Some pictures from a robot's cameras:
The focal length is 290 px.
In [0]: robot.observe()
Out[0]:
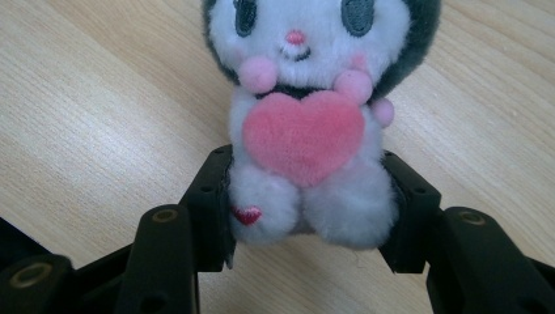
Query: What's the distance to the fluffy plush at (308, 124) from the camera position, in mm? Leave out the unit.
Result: 60
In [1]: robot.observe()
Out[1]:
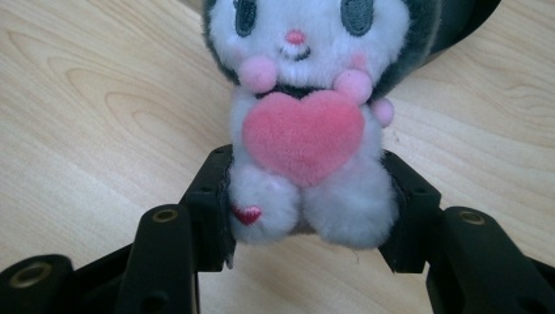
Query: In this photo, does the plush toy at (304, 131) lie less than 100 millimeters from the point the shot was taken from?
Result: Yes.
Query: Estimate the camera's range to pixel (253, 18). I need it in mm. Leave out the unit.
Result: 66
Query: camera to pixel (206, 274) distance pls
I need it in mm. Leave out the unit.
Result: 173
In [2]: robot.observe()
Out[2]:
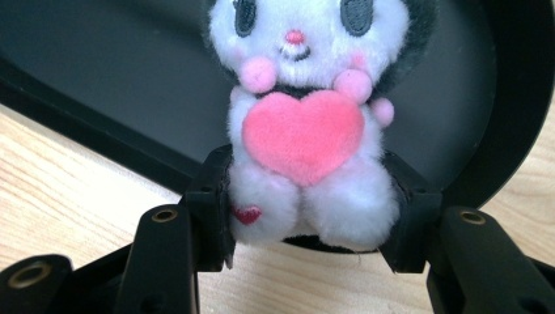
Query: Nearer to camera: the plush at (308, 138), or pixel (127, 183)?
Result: plush at (308, 138)
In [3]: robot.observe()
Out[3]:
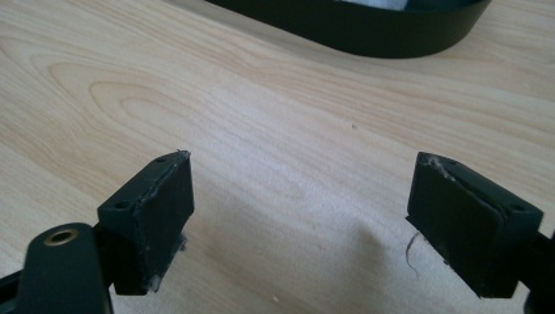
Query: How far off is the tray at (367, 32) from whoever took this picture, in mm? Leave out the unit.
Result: 155
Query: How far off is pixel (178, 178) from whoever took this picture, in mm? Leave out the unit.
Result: 84
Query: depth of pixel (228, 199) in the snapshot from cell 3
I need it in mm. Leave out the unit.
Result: 121
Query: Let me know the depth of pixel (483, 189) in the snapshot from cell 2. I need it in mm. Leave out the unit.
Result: 110
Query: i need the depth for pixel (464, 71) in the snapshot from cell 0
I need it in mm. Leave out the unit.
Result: 144
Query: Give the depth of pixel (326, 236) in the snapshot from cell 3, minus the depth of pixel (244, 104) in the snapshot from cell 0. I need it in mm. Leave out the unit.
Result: 43
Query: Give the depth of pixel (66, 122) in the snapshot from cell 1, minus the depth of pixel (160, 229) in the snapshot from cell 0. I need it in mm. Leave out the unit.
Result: 115
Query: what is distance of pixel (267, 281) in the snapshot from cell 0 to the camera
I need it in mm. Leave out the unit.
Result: 139
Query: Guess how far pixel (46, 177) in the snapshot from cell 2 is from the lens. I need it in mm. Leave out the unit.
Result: 144
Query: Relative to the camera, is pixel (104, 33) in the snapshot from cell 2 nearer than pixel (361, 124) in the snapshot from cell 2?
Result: No.
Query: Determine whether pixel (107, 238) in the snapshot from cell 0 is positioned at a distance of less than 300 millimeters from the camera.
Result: Yes.
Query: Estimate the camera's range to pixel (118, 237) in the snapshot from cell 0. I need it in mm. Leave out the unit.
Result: 134
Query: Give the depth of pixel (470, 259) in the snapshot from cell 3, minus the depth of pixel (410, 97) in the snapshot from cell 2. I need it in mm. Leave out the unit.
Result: -64
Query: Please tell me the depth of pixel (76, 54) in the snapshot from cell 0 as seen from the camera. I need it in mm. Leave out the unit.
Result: 134
